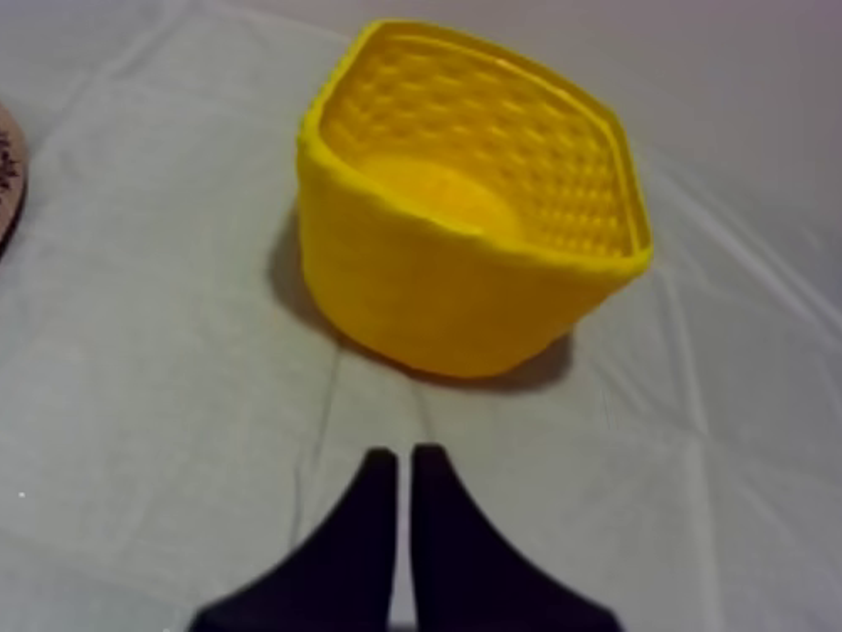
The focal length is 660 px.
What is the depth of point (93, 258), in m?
0.319
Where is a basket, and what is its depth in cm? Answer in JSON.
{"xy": [479, 200], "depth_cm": 46.0}
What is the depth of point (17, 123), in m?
0.366
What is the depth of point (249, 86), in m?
0.473
